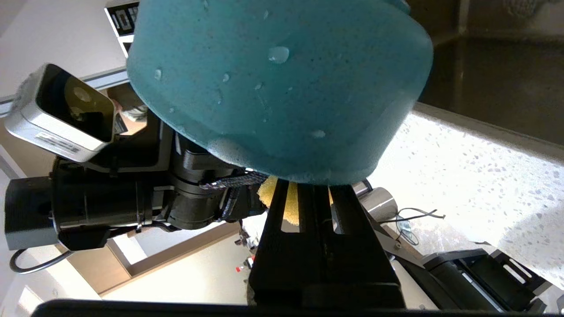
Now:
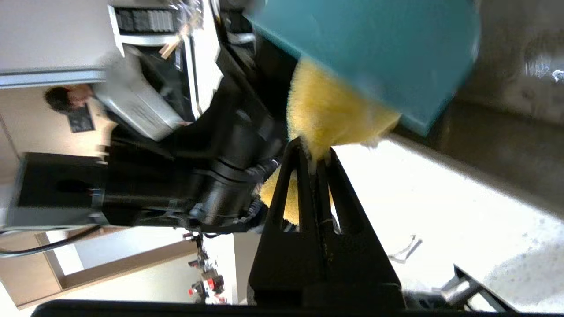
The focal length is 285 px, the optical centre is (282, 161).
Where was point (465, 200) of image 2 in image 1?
[468, 158]
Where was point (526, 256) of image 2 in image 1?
[541, 216]
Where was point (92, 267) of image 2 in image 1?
[154, 255]
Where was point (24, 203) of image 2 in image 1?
[9, 230]
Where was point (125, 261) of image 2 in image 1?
[179, 246]
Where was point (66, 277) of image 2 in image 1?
[132, 265]
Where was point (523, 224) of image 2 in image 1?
[534, 180]
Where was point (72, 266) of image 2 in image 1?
[136, 255]
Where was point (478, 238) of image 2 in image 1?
[487, 199]
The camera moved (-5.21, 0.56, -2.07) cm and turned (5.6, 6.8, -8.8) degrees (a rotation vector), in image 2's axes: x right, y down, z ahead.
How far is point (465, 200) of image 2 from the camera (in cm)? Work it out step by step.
Match in image 1: (468, 158)
Lens distortion: small
With the camera's turn undone = (468, 158) rotated by (-5.6, -6.8, 8.8) degrees = (421, 210)
Parallax in x = 421 - 465 = -44 px
Pixels from centre = 421 - 282 = 139 px
Depth = (focal length · move right - pixels from centre · move ahead) / parallax = (285 · (-5.21) - 139 · (-2.07)) / (-44) = (-1484.85 - (-287.73)) / (-44) = -1197.12 / (-44) = 27.2 cm
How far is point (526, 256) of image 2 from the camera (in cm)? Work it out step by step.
Match in image 1: (541, 216)
Lens distortion: small
With the camera's turn undone = (541, 216) rotated by (-5.6, -6.8, 8.8) degrees = (479, 273)
Parallax in x = 479 - 526 = -47 px
Pixels from centre = 479 - 282 = 197 px
Depth = (focal length · move right - pixels from centre · move ahead) / parallax = (285 · (-5.21) - 197 · (-2.07)) / (-47) = (-1484.85 - (-407.79)) / (-47) = -1077.06 / (-47) = 22.9 cm
